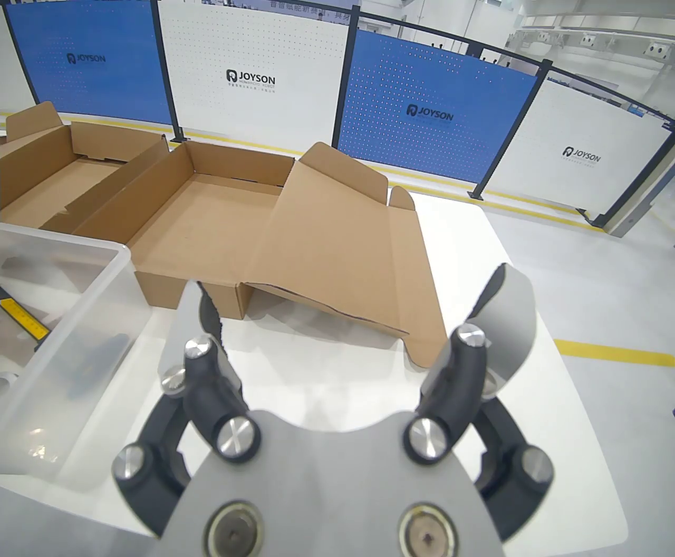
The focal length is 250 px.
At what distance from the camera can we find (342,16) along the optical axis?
1750 mm

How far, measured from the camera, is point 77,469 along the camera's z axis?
0.19 meters

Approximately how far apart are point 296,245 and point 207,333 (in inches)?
9.68

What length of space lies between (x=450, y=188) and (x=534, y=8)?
1.95 metres

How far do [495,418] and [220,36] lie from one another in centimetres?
268.8

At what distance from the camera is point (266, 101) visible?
212.6 cm

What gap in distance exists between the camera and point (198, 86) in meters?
2.07

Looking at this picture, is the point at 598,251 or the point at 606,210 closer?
the point at 598,251

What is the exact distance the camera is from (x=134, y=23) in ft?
5.77

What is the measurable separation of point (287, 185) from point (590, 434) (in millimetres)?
522

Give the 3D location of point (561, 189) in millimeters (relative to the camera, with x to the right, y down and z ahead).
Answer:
(2159, -760, 2307)

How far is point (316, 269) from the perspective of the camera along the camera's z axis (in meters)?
0.32

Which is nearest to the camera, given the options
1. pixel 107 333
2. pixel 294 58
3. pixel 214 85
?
pixel 107 333

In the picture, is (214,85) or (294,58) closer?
(294,58)

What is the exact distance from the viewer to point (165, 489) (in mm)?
58

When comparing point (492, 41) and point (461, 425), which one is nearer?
point (461, 425)

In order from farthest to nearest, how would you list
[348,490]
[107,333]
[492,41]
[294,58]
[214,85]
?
1. [492,41]
2. [214,85]
3. [294,58]
4. [107,333]
5. [348,490]

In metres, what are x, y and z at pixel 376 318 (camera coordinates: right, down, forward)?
(0.050, 0.061, 0.310)

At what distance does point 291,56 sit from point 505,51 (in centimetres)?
164.6

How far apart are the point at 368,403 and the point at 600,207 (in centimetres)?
343.9

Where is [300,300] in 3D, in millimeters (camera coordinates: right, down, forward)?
(-37, 34, 268)

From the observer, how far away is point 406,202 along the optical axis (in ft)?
1.73

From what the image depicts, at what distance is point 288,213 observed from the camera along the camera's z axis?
0.36m
